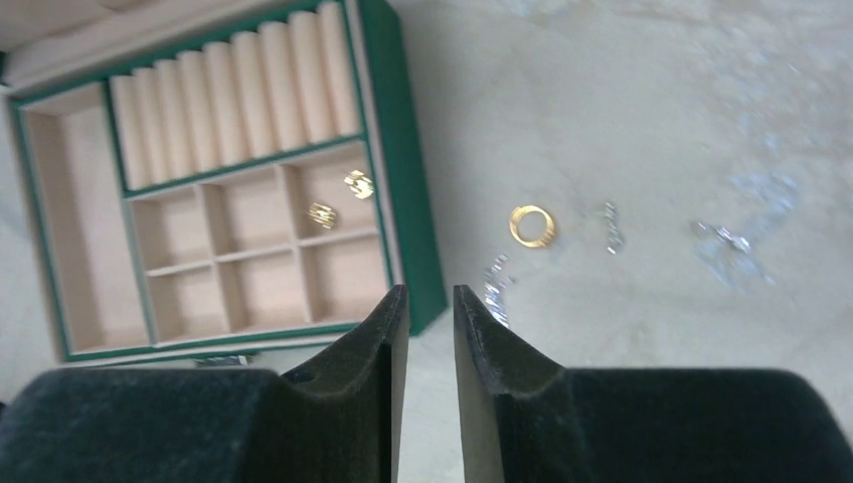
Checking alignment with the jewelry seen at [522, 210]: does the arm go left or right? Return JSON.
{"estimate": "right"}
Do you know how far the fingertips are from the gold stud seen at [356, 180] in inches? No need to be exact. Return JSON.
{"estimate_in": 3}
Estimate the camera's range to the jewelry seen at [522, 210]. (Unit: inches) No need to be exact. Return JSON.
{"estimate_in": 9}
